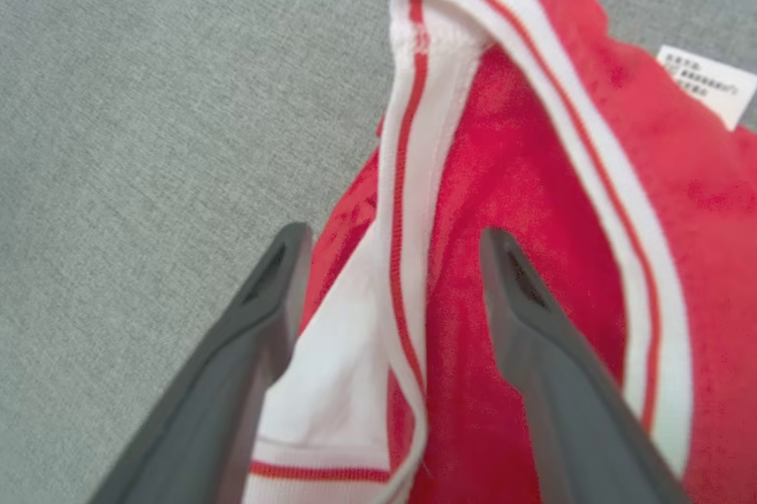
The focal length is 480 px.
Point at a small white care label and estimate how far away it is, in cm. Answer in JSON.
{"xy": [720, 85], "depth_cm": 13.5}
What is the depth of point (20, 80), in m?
0.212
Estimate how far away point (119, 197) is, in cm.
18.3
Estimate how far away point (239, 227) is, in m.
0.164
